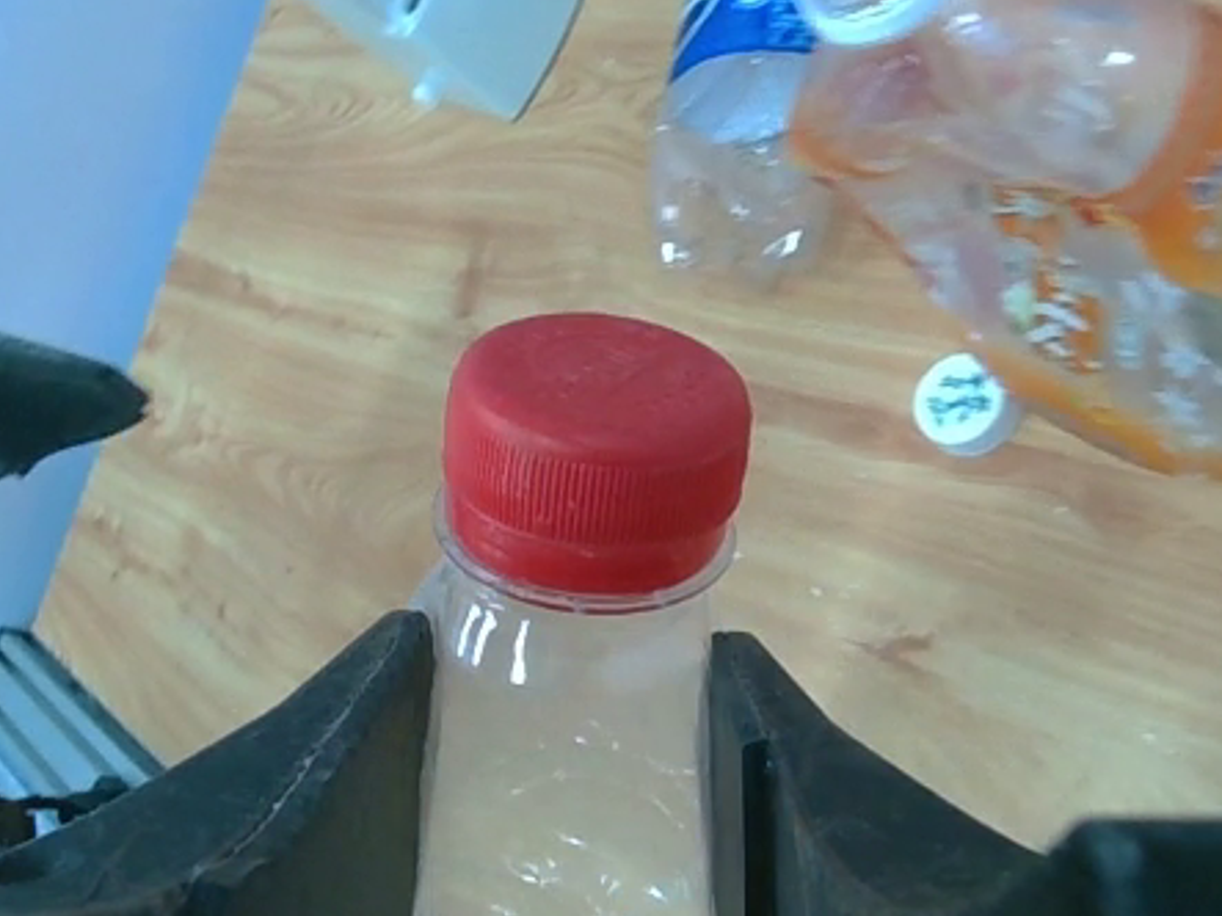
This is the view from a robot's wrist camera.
(1) If image x increased to the left instead, would the x of the red cap near (599, 409) minus the x of the white cap near (966, 412) be negative or positive?
Solution: Positive.
(2) If a line-scan sensor read this frame column by column starting from the left edge, which would it capture first, the red cap near (599, 409) or the white cap near (966, 412)?
Solution: The red cap.
(3) With only the camera's flash as light, would the red cap near (599, 409) receive more flash light than the white cap near (966, 412)?
Solution: Yes.
